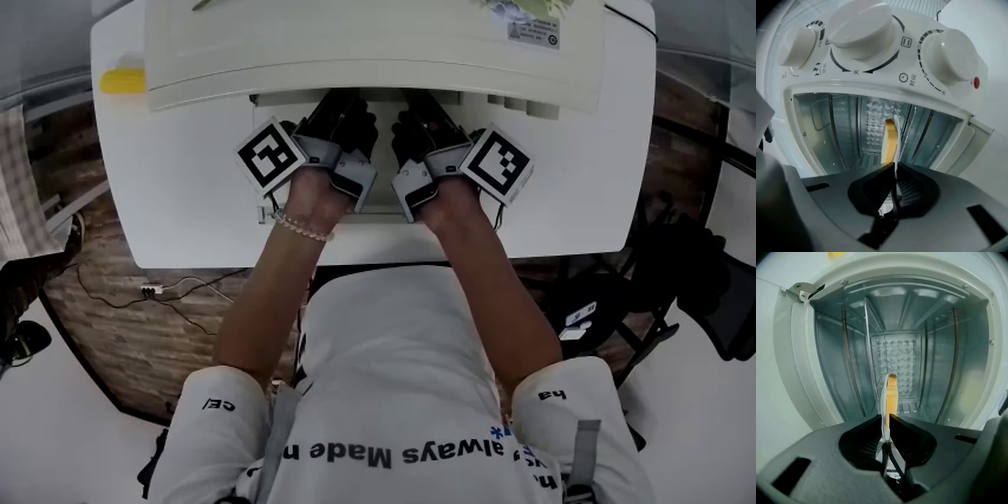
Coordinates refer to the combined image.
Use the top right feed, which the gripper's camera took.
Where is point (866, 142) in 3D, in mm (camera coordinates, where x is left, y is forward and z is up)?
(81, 397, -88)

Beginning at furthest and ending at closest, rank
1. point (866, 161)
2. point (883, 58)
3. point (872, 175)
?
point (866, 161), point (872, 175), point (883, 58)

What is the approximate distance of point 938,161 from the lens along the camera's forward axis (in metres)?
0.097

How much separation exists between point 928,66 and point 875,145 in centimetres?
40.4

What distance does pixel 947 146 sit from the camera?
83 mm

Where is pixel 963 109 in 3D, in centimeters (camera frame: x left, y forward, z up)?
(-8.2, 4.8, 1.7)

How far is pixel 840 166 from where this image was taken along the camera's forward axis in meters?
0.210

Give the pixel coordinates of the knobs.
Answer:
(860, 29)

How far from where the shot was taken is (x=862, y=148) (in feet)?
1.338

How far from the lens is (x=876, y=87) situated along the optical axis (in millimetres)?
50

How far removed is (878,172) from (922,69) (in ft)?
0.328

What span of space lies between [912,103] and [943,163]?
11.5 cm

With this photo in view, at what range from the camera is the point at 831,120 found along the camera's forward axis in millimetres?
145

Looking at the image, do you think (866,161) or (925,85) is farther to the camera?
(866,161)

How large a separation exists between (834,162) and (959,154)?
0.276 metres

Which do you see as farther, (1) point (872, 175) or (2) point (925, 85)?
(1) point (872, 175)

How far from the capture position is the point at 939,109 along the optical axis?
0.056m

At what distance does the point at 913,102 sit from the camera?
0.185 feet
